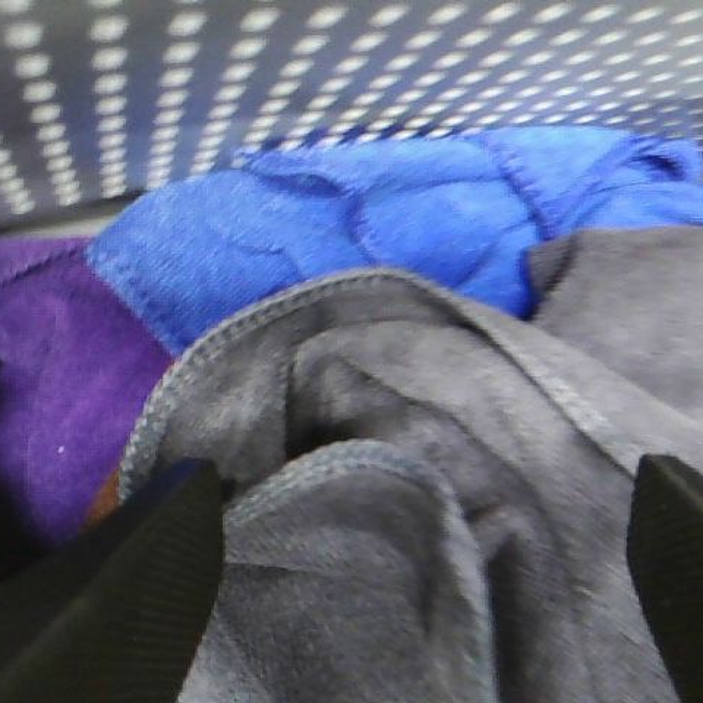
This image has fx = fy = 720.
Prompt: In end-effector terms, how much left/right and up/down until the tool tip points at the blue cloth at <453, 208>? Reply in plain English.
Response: Aiming the tool tip at the blue cloth at <453, 208> without moving forward requires 0.9 cm right and 3.2 cm up.

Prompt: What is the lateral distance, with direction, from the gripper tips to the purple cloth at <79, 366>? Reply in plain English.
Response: The lateral shift required before the jaws line up with the purple cloth at <79, 366> is 8.4 cm left.

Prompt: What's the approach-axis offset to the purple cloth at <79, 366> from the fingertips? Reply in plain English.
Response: The approach depth from the fingertips to the purple cloth at <79, 366> is about 6.3 cm.

